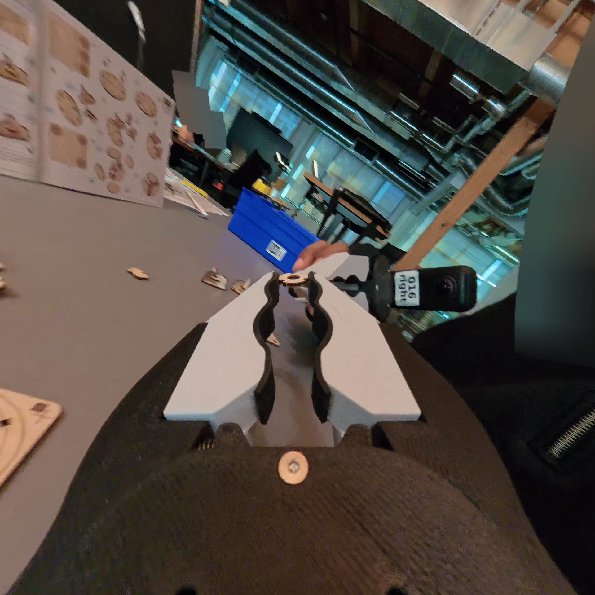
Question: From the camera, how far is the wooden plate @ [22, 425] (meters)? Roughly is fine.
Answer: 0.11 m

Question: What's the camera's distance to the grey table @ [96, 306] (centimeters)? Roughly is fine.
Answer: 18 cm

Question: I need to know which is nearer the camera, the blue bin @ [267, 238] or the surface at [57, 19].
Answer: The surface at [57, 19]

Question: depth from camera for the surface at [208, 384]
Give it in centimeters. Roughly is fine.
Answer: 7 cm

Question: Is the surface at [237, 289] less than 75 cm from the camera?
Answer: Yep

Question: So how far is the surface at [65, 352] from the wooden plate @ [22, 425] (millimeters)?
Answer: 48 mm

